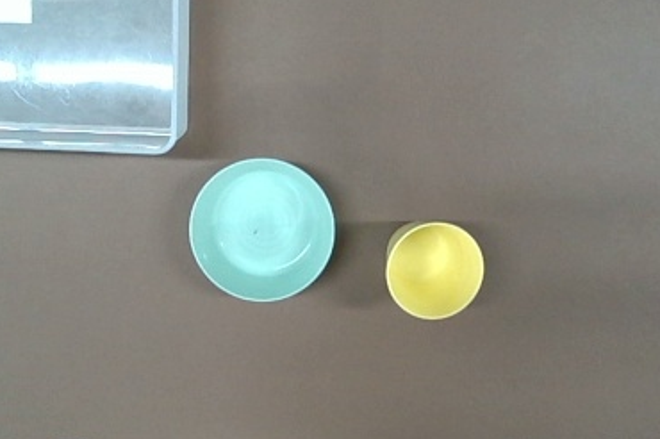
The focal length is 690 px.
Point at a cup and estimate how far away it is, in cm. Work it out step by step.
Position in the image: (432, 257)
Opposite edges: (435, 222), (435, 318)
Span in the image = 318 - 222 = 96 px
Physical span ≈ 8.1 cm
Depth = focal length × physical span / span in the image = 690 × 8.1 / 96 = 58.2 cm
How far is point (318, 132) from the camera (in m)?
0.602
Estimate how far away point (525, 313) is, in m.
0.631
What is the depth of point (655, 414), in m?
0.649
